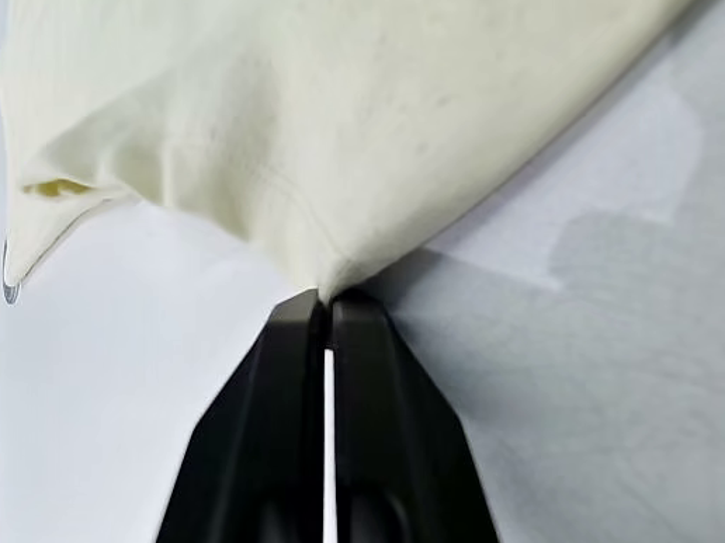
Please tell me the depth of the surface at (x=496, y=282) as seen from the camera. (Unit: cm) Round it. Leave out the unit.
7
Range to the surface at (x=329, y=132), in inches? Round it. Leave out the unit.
3
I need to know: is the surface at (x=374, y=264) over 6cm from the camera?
yep
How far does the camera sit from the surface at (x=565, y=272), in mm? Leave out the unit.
68
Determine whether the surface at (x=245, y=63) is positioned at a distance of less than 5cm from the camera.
nope
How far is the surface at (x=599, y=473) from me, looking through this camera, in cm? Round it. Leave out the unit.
7
